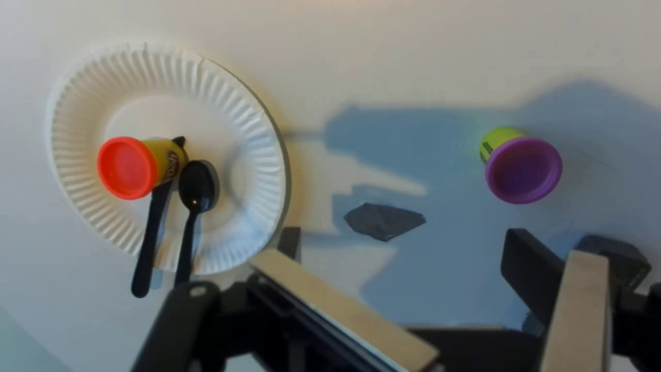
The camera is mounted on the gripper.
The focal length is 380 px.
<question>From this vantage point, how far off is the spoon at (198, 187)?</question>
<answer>35.3 centimetres</answer>
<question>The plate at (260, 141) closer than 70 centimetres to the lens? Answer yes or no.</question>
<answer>Yes</answer>
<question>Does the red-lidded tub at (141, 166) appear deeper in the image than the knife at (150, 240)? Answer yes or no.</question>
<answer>No</answer>
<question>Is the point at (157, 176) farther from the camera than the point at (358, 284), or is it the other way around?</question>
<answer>The point at (358, 284)</answer>
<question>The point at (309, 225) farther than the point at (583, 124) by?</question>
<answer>7.4 centimetres</answer>
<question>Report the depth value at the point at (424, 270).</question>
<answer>37.7 centimetres</answer>
